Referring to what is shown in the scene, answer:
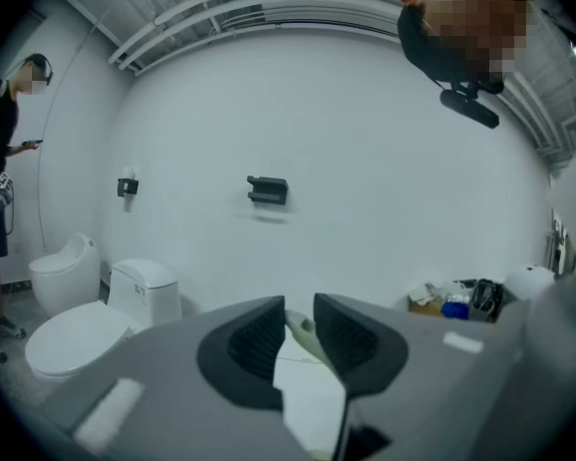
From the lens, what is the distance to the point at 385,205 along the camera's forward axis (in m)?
0.635

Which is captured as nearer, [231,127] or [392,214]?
[392,214]

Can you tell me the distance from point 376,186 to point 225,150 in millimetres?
814

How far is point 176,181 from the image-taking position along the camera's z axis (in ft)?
2.616

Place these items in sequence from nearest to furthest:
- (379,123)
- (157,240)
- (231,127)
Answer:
(379,123) < (231,127) < (157,240)

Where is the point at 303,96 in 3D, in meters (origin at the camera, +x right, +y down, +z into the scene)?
(0.078, -0.755, 0.665)

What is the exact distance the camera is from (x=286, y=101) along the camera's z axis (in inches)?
26.76

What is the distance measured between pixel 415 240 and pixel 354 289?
39.9 cm

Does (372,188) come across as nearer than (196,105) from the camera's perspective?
Yes

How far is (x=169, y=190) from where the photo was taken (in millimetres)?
808

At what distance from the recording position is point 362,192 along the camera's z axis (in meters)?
0.650

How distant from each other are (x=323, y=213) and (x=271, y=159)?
37.4cm

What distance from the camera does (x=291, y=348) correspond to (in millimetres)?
468

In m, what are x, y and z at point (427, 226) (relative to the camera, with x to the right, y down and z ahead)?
(0.717, -0.014, 0.602)

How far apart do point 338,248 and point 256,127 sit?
76.8 centimetres

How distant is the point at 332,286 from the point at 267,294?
324mm

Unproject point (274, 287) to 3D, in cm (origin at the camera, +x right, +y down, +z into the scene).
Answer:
(-6.8, 28.6, 72.7)

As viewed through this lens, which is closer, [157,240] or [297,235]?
[297,235]

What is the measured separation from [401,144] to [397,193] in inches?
11.09

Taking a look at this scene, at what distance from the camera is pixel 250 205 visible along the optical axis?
0.732m

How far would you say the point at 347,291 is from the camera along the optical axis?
0.677 m

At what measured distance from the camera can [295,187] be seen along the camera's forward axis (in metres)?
0.696

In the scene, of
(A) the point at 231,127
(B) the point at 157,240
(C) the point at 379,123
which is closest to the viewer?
(C) the point at 379,123
